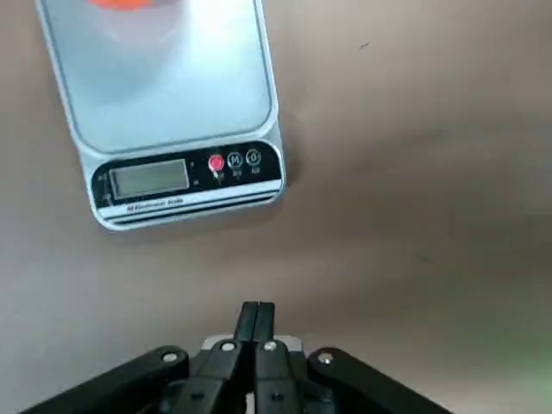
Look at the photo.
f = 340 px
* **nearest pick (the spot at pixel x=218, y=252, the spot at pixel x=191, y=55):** the spot at pixel x=191, y=55
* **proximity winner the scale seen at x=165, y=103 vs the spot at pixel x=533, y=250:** the scale seen at x=165, y=103
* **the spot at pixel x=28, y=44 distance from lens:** 10 inches
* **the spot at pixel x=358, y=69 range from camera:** 12 inches
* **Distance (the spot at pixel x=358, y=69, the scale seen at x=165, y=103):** 7 inches
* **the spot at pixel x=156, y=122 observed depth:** 9 inches
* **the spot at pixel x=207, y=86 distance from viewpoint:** 9 inches
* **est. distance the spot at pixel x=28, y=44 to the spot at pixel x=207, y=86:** 5 inches
